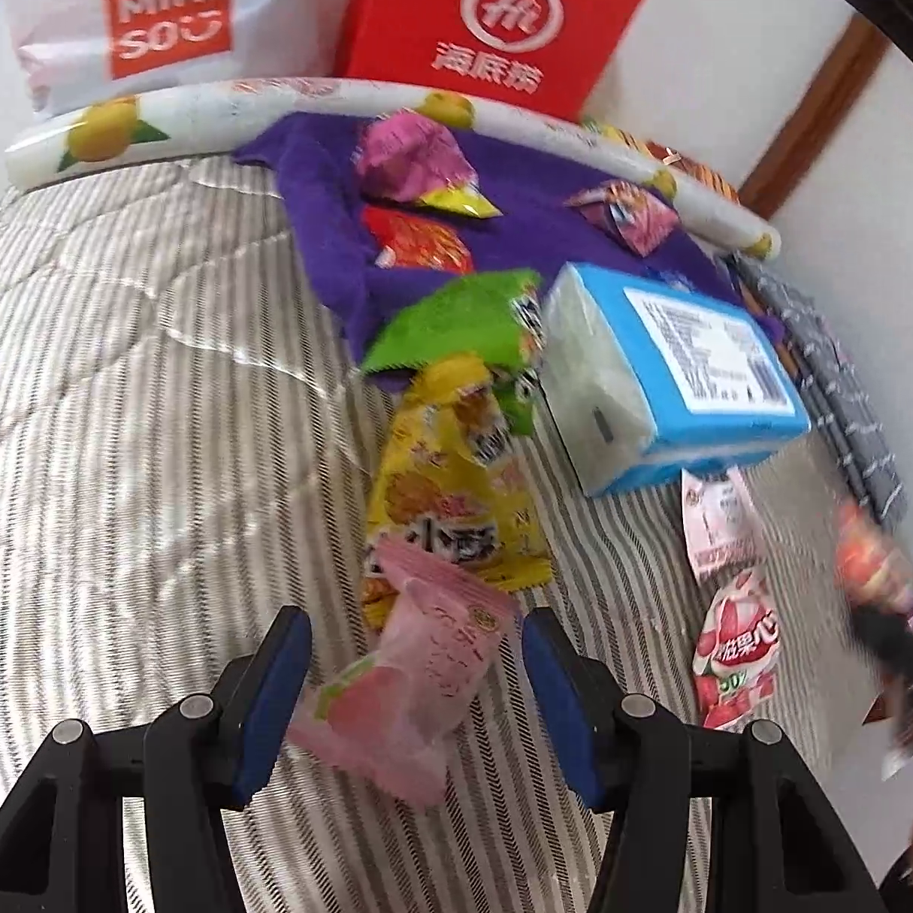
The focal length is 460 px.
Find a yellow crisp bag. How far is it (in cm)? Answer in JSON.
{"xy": [446, 488], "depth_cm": 13.3}
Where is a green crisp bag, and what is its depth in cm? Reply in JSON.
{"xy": [454, 322], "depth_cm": 14.6}
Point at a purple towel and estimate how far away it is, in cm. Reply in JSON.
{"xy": [335, 225], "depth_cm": 17.3}
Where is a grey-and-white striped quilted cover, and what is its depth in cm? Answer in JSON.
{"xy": [87, 426], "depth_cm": 14.7}
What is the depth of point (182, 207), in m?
0.213
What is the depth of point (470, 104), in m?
0.256
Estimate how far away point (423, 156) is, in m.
0.209
